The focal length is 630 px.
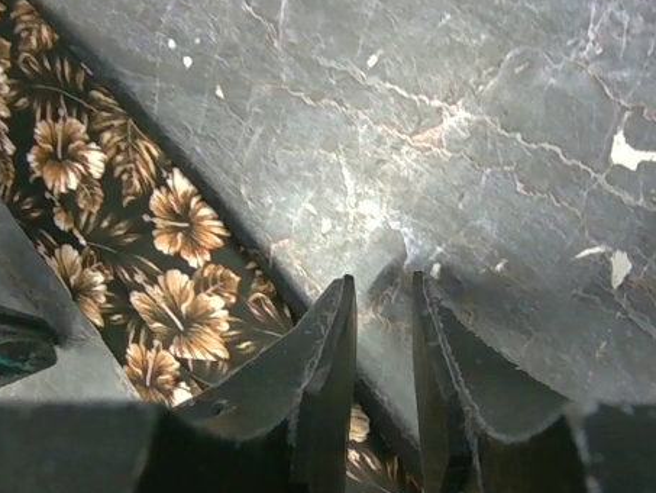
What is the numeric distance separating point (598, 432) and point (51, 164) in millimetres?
185

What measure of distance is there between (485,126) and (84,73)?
11.6 cm

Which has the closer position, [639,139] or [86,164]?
[639,139]

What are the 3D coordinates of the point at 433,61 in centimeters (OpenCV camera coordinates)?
(2.5, -4.4, 14.4)

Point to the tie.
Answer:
[112,221]

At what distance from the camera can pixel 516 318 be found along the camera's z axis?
144 millimetres

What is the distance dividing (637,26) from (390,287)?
82 mm

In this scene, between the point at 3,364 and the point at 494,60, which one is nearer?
the point at 494,60

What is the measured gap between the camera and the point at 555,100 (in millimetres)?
133

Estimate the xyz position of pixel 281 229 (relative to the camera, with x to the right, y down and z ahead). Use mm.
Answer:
(-12, -5, 170)

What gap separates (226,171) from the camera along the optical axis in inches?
6.89

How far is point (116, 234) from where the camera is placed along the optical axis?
0.594 ft

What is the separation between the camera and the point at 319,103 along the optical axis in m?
0.159

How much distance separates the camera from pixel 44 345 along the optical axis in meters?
0.200

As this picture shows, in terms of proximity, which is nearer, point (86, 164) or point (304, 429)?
point (304, 429)

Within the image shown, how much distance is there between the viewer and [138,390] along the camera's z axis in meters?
0.191

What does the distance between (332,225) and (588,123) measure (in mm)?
67

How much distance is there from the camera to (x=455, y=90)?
143mm
